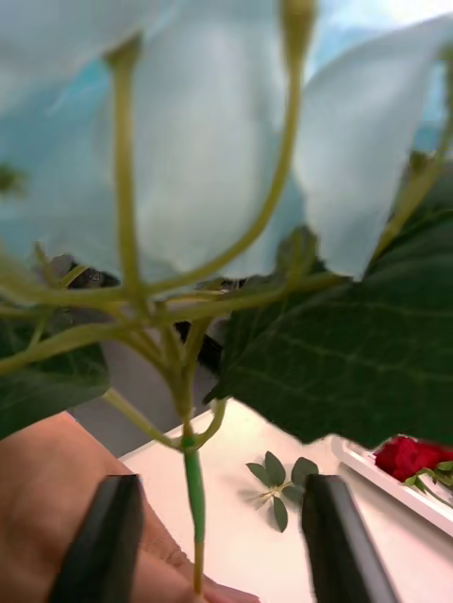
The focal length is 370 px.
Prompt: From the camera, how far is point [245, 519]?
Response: Point [245, 519] lies at roughly 46.8 cm from the camera.

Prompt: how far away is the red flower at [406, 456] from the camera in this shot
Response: In camera coordinates, the red flower at [406, 456] has a depth of 56.3 cm.

